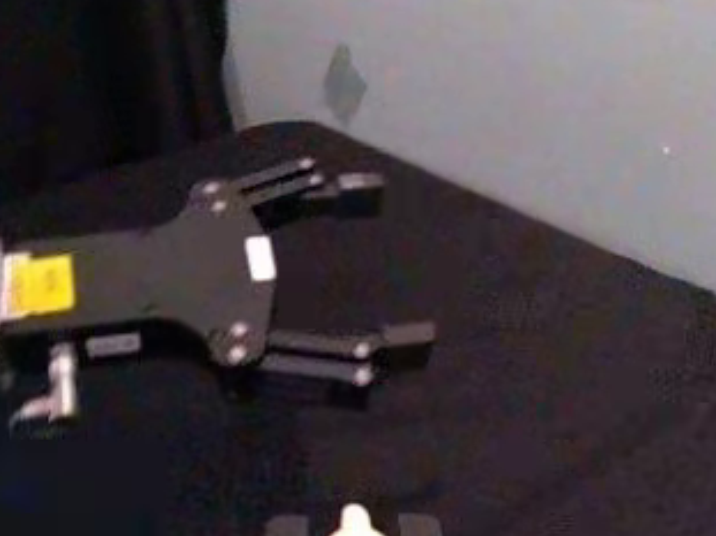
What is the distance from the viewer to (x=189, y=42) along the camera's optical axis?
92.3 centimetres

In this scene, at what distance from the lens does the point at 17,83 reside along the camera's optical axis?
0.877m

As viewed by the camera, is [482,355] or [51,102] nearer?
[482,355]

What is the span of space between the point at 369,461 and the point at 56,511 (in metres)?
0.146

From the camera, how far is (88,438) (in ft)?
1.501

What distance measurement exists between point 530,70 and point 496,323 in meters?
0.177

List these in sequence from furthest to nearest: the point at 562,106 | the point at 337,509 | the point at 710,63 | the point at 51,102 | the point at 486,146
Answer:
1. the point at 51,102
2. the point at 486,146
3. the point at 562,106
4. the point at 710,63
5. the point at 337,509

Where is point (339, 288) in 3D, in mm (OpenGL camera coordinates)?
(-12, -13, -574)

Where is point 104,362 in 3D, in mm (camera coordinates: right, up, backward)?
(-90, -34, -319)

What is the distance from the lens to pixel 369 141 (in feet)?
2.567

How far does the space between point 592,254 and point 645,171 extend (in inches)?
2.45

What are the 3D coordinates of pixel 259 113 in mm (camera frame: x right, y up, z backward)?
(-105, 162, -949)

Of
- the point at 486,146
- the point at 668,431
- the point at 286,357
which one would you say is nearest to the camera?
the point at 286,357

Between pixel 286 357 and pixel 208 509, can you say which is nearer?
pixel 286 357

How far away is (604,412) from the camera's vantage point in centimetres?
44.3

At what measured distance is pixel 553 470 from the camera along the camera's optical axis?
410mm

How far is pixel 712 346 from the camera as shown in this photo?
47.8 centimetres

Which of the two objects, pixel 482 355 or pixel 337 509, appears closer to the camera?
pixel 337 509

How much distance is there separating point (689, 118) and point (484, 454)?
0.221 meters

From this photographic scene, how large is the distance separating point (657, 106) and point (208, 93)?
559 millimetres

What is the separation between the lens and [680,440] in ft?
1.376

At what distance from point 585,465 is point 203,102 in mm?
665

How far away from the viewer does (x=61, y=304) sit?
307 millimetres
